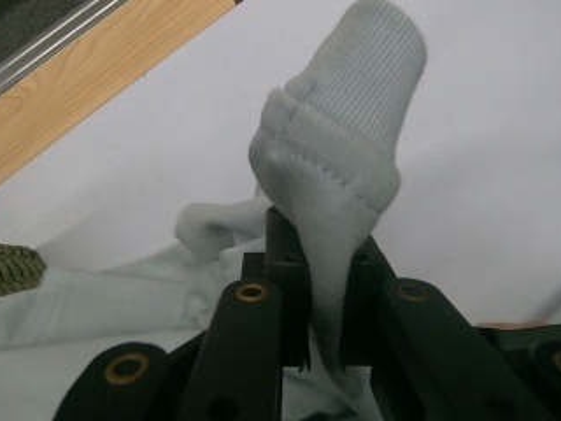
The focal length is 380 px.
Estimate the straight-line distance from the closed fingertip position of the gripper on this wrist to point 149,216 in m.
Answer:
0.256

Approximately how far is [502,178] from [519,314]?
11.4 cm

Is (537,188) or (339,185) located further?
(537,188)

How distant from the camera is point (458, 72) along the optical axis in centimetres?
35.3

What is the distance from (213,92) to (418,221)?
0.221 meters

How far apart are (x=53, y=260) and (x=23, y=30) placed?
1065mm

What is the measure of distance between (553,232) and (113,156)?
0.391m

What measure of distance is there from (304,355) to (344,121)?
5.3 centimetres

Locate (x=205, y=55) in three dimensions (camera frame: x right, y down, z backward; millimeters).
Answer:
(-73, -151, -365)

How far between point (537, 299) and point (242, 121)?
0.290 m

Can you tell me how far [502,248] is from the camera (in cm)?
32.2

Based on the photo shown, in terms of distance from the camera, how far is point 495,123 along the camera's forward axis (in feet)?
1.123

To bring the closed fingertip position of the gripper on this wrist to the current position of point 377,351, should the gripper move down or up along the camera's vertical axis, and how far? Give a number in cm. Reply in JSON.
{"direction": "down", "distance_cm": 2.2}

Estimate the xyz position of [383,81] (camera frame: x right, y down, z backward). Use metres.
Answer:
(0.022, -0.028, -0.084)

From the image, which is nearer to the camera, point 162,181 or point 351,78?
point 351,78

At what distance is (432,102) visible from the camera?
348 millimetres

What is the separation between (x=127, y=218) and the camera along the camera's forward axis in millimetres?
337

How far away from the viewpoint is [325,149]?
0.084 meters

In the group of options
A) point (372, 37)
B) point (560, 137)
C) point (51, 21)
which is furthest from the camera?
point (51, 21)

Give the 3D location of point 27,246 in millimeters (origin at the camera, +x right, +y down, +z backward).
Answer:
(-230, 33, -334)

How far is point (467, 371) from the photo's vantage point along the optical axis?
53 millimetres

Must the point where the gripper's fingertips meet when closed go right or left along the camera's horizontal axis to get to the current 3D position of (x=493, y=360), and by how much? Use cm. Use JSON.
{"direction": "right", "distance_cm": 2.4}

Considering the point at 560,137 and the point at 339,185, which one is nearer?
the point at 339,185

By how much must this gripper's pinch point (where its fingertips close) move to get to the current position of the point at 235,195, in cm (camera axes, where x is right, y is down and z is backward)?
(-4.7, -2.0, -22.6)

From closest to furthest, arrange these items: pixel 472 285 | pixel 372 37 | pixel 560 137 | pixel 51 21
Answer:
pixel 372 37 < pixel 472 285 < pixel 560 137 < pixel 51 21

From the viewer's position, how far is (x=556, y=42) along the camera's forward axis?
0.356 metres

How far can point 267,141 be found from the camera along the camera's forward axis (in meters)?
0.088
